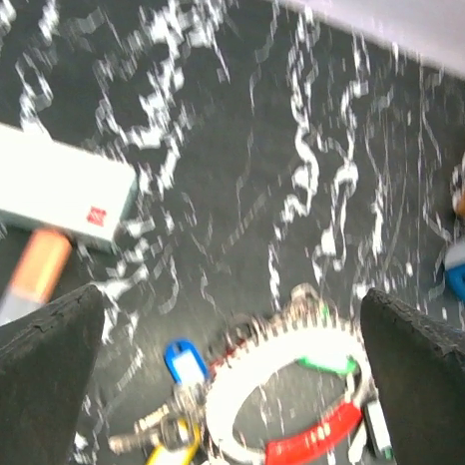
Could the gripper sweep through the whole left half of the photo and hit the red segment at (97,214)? yes
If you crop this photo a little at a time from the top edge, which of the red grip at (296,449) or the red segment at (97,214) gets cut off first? the red segment
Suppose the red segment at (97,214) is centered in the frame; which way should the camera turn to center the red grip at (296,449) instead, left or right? right
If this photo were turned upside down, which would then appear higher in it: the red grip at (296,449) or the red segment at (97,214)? the red grip
